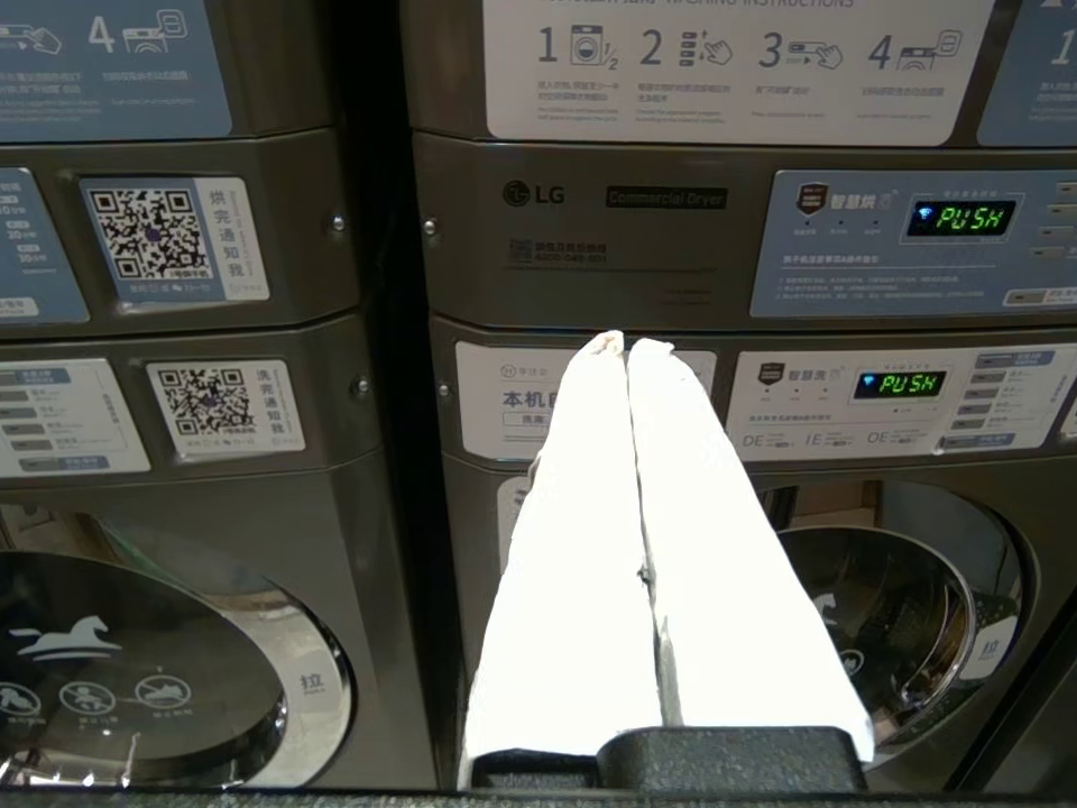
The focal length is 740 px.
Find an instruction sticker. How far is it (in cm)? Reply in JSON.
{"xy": [754, 71], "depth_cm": 42.3}
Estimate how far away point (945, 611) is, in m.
0.770
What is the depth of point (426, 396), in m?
0.650
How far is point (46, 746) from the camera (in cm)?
80.9
